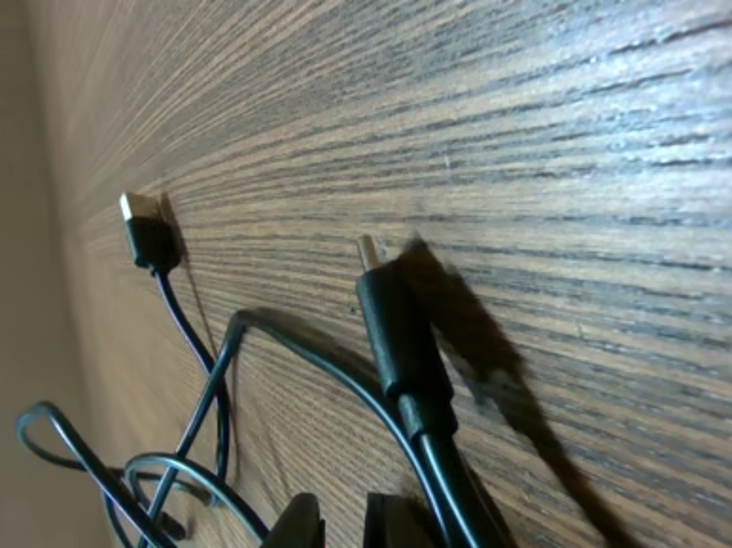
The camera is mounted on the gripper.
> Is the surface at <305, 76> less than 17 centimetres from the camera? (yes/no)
yes
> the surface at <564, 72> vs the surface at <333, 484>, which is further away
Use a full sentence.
For the surface at <564, 72> versus the surface at <333, 484>, the deeper object is the surface at <333, 484>.
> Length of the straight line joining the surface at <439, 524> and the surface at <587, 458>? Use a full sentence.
Measured in 3D, the distance from the surface at <439, 524> to the surface at <587, 458> is 1.8 centimetres.
